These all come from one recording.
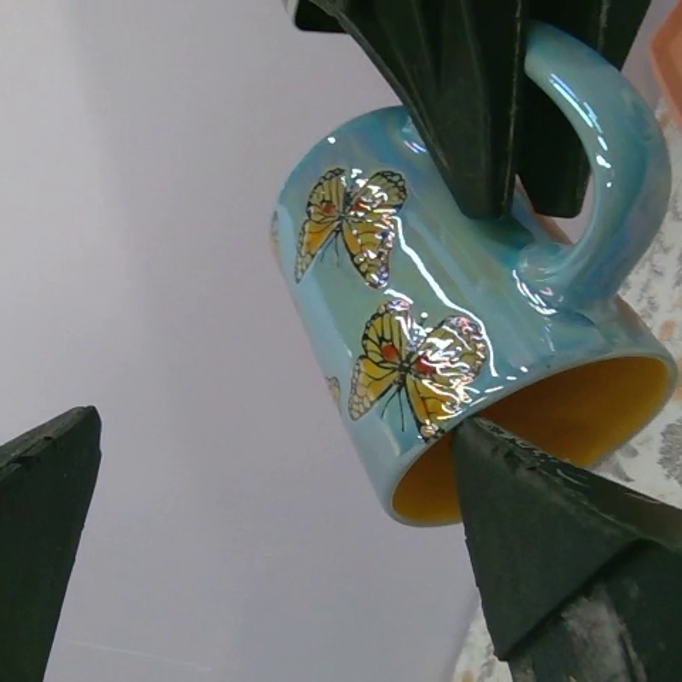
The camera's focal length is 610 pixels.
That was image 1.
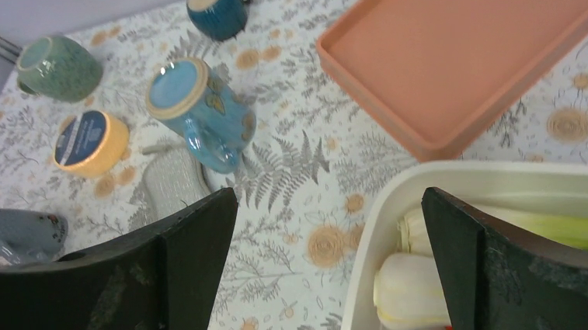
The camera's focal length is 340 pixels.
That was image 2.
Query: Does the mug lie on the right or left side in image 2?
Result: Left.
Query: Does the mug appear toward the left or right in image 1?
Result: Right.
